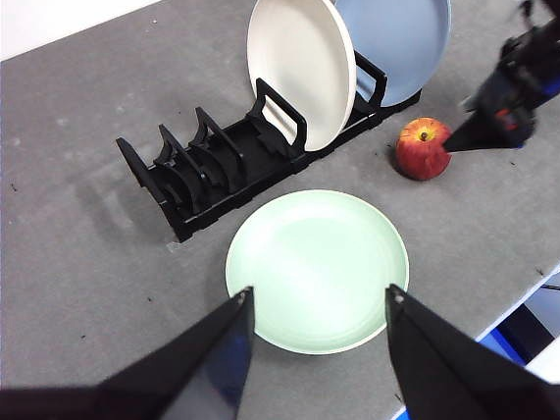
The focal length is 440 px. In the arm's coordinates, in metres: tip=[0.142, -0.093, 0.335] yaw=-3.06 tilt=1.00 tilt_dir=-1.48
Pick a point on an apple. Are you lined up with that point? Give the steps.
Apple: pixel (422, 147)
Going straight down, the gripper lands: below the picture
Gap right in the picture ≈ 0.119 m
Gap up in the picture ≈ 0.325 m
Picture right, in the arm's axes = (cos(yaw), sin(yaw)) = (cos(-3.06), sin(-3.06)) = (-0.997, -0.082)
Picture up, in the arm's axes = (-sin(yaw), cos(yaw)) = (0.082, -0.997)
Move = gap right × picture right + gap up × picture up = 0.119 × (-0.997, -0.082) + 0.325 × (0.082, -0.997) = (-0.092, -0.334) m
Target = tip + move = (0.142, -0.093) + (-0.092, -0.334) = (0.050, -0.427) m
Distance to move = √((-0.092)² + (-0.334)²) = 0.346 m
Lined up (within 0.02 m)? 0.346 ≥ 0.02, so no
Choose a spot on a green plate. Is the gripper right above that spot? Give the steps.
Green plate: pixel (316, 268)
Going straight down, the gripper lands: below the picture
Gap right in the picture ≈ -0.010 m
Gap up in the picture ≈ 0.195 m
Picture right, in the arm's axes = (cos(yaw), sin(yaw)) = (cos(-3.06), sin(-3.06)) = (-0.997, -0.082)
Picture up, in the arm's axes = (-sin(yaw), cos(yaw)) = (0.082, -0.997)
Move = gap right × picture right + gap up × picture up = -0.010 × (-0.997, -0.082) + 0.195 × (0.082, -0.997) = (0.026, -0.194) m
Target = tip + move = (0.142, -0.093) + (0.026, -0.194) = (0.168, -0.287) m
Distance to move = √(0.026² + (-0.194)²) = 0.196 m
Lined up (within 0.02 m)? 0.196 ≥ 0.02, so no
